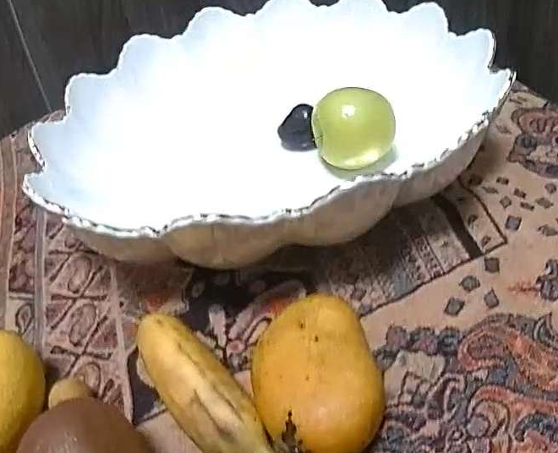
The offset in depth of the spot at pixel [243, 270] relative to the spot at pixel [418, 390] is 76 mm.
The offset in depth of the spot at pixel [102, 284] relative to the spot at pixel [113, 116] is -71 mm.
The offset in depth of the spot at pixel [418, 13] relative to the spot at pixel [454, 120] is 57 mm.
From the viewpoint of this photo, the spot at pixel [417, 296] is 238 mm away.
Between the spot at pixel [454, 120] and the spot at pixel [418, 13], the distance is 110 mm.
